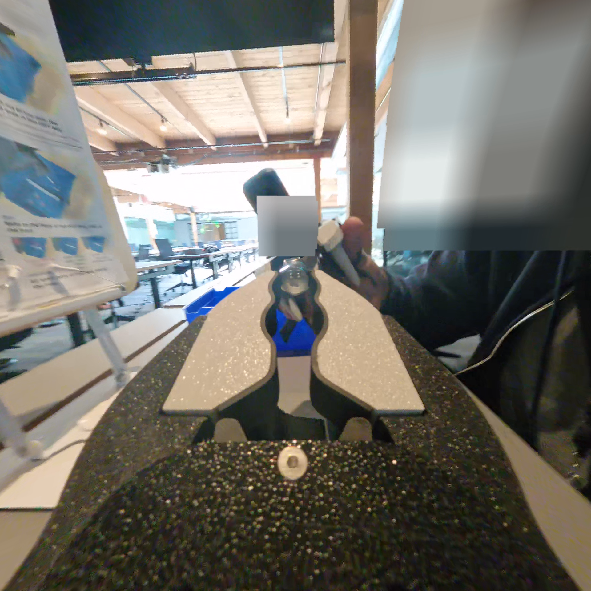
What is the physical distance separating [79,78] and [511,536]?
4.967 meters

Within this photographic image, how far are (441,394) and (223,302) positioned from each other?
8.0 centimetres

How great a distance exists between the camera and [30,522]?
20.8 centimetres

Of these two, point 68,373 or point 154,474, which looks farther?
point 68,373

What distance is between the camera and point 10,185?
27.4 cm

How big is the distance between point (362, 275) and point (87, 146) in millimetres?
445

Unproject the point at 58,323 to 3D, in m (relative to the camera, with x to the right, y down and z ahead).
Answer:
(-3.123, 0.367, 3.270)

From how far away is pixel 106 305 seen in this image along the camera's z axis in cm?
365.1

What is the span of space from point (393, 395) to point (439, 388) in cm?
1.3

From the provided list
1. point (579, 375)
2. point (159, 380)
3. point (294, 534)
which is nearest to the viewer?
point (294, 534)

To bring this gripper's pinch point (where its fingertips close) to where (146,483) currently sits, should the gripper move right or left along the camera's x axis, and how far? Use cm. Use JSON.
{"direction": "left", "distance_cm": 2.7}

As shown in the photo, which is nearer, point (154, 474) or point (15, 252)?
point (154, 474)

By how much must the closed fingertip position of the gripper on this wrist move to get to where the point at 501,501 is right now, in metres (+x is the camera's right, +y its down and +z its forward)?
(0.040, 0.051, -0.095)

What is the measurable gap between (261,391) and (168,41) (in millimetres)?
2773

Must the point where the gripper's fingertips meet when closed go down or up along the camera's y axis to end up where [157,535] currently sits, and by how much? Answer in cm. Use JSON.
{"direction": "down", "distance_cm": 5.0}

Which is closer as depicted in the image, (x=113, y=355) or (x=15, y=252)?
(x=15, y=252)

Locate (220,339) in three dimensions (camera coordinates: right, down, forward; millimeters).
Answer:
(-25, 15, 83)

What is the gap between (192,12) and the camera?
70.32 inches

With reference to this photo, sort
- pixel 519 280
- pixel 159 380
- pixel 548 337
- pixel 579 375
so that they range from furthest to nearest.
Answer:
1. pixel 519 280
2. pixel 548 337
3. pixel 579 375
4. pixel 159 380

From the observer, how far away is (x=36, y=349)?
2450mm

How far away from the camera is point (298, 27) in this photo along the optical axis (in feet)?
5.903

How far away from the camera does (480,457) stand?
0.176ft

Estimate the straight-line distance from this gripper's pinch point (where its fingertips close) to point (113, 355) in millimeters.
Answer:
384

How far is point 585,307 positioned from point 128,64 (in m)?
4.758

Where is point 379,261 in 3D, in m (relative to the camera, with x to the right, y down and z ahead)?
(1.051, -0.424, 3.118)

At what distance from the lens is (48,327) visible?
3.166 metres

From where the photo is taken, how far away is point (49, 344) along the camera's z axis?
2.566 meters
